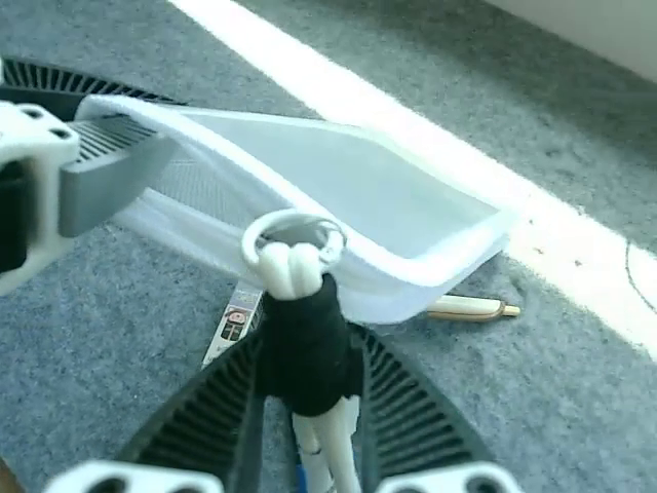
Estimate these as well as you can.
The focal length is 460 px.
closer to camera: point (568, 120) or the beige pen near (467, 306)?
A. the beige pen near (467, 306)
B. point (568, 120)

A

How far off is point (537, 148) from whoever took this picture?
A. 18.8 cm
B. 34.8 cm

B

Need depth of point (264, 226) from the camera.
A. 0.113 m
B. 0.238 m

A

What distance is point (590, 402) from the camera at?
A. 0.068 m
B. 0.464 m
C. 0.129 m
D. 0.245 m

D

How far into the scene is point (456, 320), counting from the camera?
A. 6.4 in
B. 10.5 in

B

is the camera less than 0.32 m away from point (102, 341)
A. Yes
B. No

A

